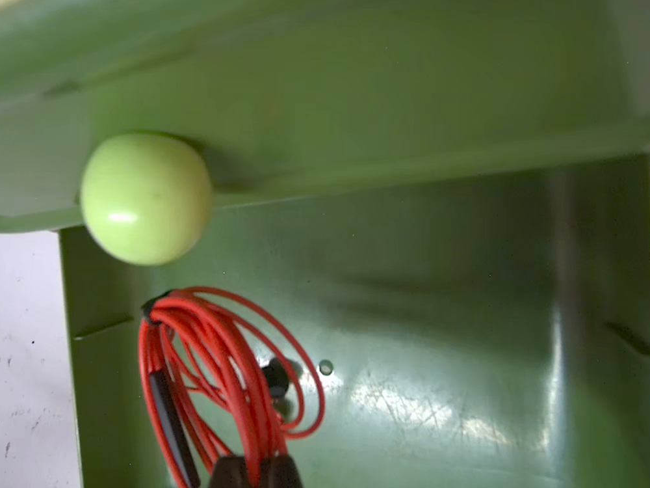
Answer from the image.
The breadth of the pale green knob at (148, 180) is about 2.2 cm.
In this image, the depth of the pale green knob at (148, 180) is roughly 7.1 cm.
